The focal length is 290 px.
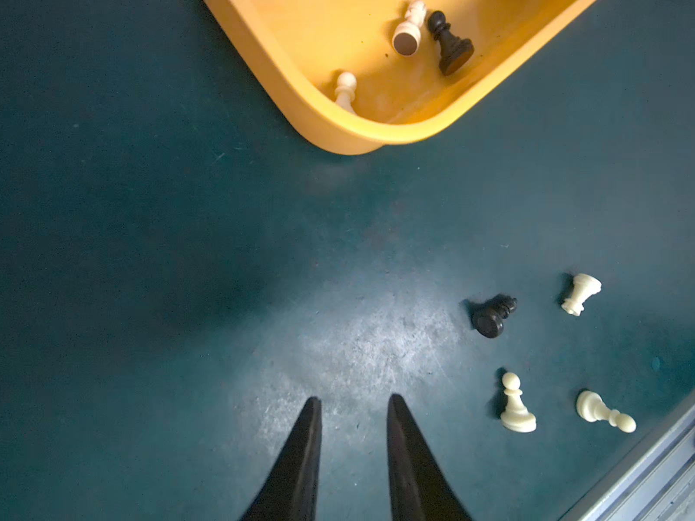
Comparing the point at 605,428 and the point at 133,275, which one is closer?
the point at 133,275

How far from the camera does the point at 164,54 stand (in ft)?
0.461

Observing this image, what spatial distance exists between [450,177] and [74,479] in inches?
9.55

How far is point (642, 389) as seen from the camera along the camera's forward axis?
0.810 ft

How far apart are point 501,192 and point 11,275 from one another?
0.869 ft

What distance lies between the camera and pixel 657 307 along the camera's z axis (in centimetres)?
24.8

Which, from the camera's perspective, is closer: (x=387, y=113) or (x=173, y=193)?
(x=173, y=193)

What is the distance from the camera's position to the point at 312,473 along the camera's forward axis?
0.270 ft

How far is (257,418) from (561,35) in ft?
1.031

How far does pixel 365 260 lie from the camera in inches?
6.76

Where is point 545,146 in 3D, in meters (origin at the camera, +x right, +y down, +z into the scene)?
(0.144, -0.078, 0.207)

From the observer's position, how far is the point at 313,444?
7.7 centimetres

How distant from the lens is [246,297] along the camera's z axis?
15.4 centimetres

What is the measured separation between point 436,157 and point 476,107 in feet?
0.148

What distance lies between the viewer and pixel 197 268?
5.82 inches

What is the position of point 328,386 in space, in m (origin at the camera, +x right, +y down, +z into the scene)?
(-0.011, 0.067, 0.168)

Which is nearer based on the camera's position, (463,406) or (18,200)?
(18,200)
